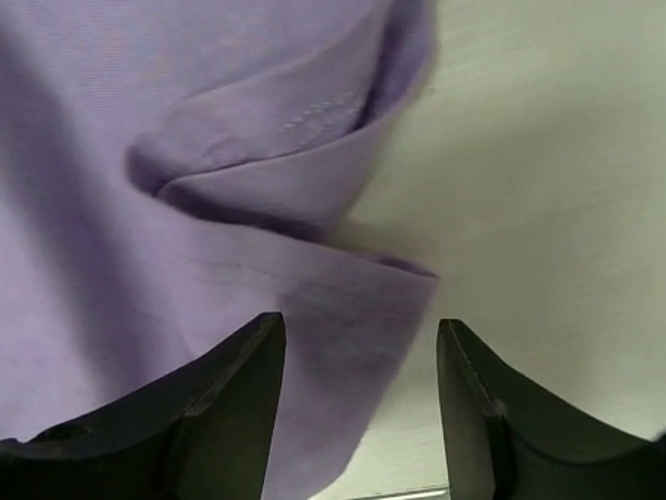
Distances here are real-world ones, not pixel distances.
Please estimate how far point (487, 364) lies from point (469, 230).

5.1 centimetres

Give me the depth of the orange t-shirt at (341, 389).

Not in this picture

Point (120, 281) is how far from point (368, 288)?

7.4 centimetres

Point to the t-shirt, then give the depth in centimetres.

(86, 126), 15.0 centimetres

